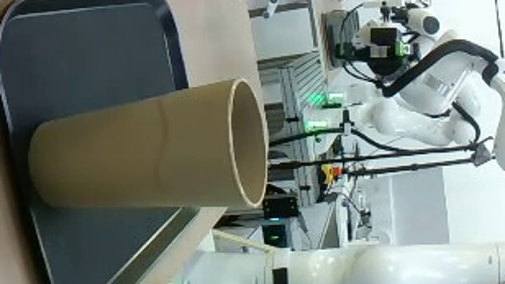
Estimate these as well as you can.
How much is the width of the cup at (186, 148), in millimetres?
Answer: 71 millimetres
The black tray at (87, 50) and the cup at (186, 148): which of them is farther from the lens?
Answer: the black tray
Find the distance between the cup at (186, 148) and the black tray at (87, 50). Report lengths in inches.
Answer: 7.5 inches
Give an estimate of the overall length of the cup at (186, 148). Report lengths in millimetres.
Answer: 171 millimetres
